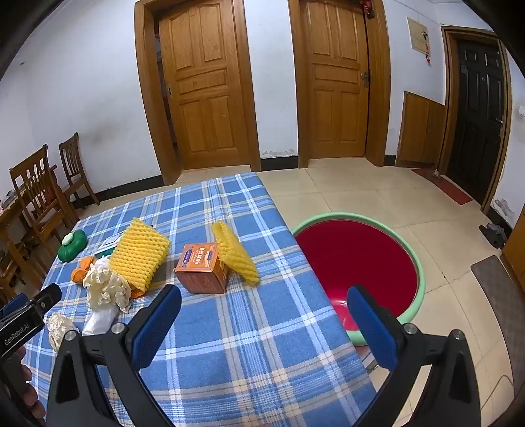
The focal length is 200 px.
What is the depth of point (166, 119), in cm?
163.5
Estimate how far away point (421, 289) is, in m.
0.203
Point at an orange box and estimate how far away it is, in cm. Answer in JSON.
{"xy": [199, 270], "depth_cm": 20.2}
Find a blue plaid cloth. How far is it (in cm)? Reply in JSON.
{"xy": [268, 353], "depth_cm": 16.7}
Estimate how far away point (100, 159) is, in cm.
154.4
